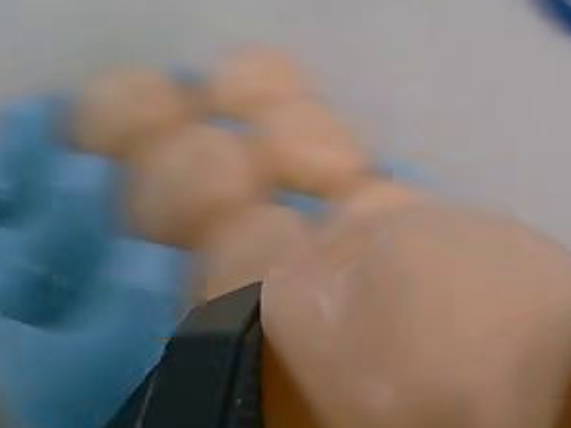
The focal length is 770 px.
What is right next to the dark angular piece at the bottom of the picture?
A large, smooth, tan rounded thing is right next to it.
Estimate the camera's range to the egg @ (x=434, y=372). (Unit: inches) Roughly is fine.
3 in
Check whether the distance from the camera to point (x=511, y=328) exceeds 2 in.
yes
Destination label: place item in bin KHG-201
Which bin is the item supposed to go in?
The item should go in bin KHG-201.
Report the depth value at point (x=196, y=423). (Unit: inches) Roughly is fine.
3 in
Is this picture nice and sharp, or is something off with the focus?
It's quite blurry
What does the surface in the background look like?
Plain and pale grey
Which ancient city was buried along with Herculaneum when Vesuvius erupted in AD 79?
Pompeii
